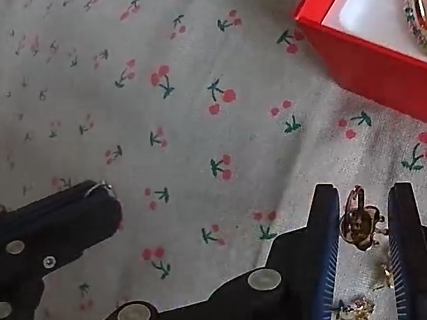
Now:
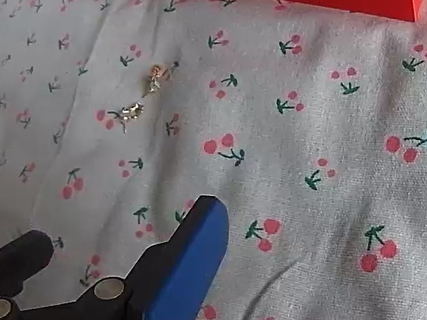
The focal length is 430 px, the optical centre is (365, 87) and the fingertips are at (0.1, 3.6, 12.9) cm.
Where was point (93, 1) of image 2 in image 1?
[269, 112]
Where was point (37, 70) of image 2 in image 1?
[175, 198]
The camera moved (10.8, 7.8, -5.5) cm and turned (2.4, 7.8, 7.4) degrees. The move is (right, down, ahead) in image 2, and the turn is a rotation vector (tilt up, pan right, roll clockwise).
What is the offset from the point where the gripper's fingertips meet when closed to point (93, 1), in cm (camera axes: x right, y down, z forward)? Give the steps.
Same point in image 1: (269, 112)
Lens distortion: too large to triangulate
Depth ≈ 22.7 cm
Right of the camera ≈ -17.1 cm
Down from the camera ≈ -5.4 cm
Offset = (right, down, depth) - fingertips = (-17.1, -5.4, 22.7) - (0.1, 3.6, 12.9) = (-17.2, -9.0, 9.8) cm
Between the fingers? no
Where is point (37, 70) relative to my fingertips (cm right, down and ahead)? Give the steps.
Same point in image 1: (175, 198)
Lens distortion: too large to triangulate
Depth ≈ 21.4 cm
Right of the camera ≈ -20.7 cm
Down from the camera ≈ -1.1 cm
Offset = (right, down, depth) - fingertips = (-20.7, -1.1, 21.4) - (0.1, 3.6, 12.9) = (-20.8, -4.7, 8.5) cm
Between the fingers? no
